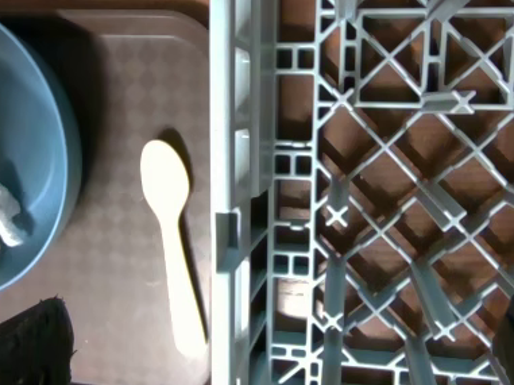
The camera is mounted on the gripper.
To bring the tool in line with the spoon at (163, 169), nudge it left.
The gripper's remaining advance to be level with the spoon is 0.202 metres.
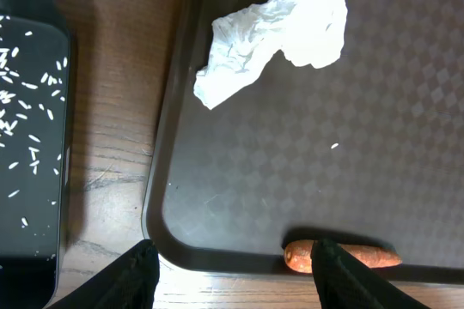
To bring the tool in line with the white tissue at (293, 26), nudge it right.
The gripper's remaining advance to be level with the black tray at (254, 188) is 0.123 metres.
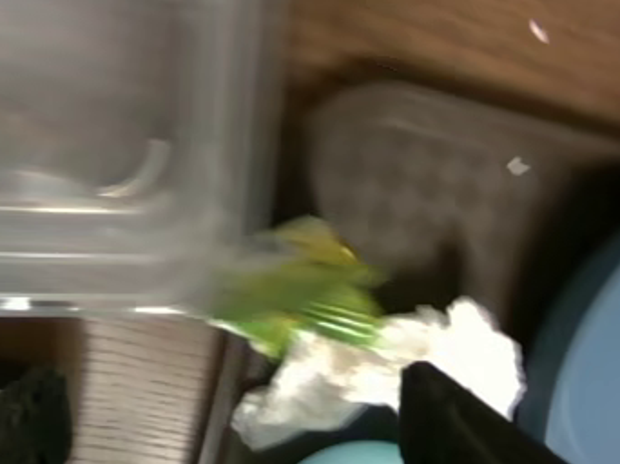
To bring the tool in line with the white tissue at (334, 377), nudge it right.
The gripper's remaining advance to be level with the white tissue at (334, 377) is 0.102 metres.
